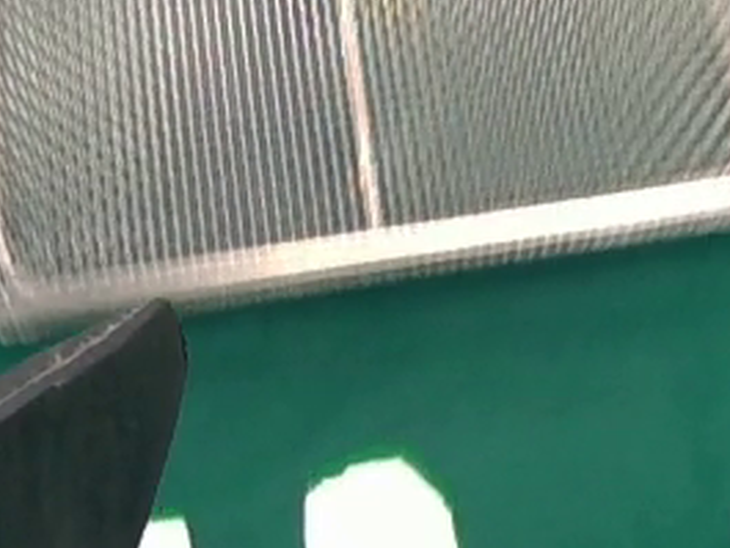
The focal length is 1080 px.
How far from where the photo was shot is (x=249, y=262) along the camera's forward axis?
0.381 metres

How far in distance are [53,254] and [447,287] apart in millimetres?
160

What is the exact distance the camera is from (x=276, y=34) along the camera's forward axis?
0.459 meters

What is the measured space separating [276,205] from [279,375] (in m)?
0.069

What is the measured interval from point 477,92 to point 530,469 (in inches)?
6.07

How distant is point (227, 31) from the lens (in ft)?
1.515

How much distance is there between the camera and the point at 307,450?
16.91 inches

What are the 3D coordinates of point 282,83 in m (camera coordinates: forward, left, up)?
(0.455, 0.034, 0.079)

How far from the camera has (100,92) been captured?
465mm

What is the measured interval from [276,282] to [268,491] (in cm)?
8.9

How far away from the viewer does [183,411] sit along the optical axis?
438 millimetres

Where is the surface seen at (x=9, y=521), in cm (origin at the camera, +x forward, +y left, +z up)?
(10.6, 3.2, -2.3)

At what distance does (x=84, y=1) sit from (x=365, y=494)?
239mm

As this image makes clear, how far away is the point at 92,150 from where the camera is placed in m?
0.461

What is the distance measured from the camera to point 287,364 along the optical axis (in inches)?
17.16

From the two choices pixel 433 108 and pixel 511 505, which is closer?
pixel 511 505

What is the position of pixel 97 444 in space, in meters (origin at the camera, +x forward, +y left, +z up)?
(0.127, 0.029, -0.019)

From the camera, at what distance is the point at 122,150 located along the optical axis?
0.459 m

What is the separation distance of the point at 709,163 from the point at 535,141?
72 mm
